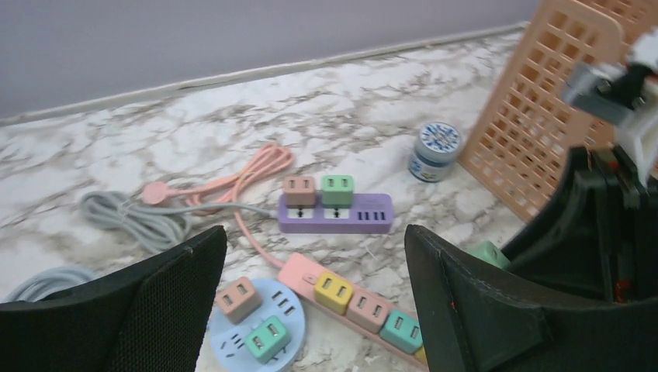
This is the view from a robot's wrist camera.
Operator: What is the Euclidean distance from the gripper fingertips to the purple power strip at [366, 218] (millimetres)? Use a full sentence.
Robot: The purple power strip at [366, 218] lies roughly 316 millimetres from the fingertips.
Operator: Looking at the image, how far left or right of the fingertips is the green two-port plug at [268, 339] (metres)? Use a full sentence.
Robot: Measured sideways from the fingers, the position of the green two-port plug at [268, 339] is 0.06 metres to the left.
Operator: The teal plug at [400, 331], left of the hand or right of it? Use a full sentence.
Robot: With respect to the fingers, the teal plug at [400, 331] is located on the right.
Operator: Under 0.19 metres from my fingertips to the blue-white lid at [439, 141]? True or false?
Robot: False
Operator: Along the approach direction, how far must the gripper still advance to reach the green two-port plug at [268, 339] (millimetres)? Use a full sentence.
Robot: In the gripper's forward direction, the gap from the tips to the green two-port plug at [268, 339] measures 18 millimetres.
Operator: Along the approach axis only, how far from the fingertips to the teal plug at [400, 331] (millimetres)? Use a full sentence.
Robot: Depth-wise, along the approach, the teal plug at [400, 331] lies in front of the fingers by 25 millimetres.
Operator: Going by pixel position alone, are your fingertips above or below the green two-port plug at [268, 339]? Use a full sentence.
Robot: In the picture, the fingertips are above the green two-port plug at [268, 339].
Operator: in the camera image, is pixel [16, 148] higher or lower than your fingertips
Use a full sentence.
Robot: Pixel [16, 148] is higher in the camera image.
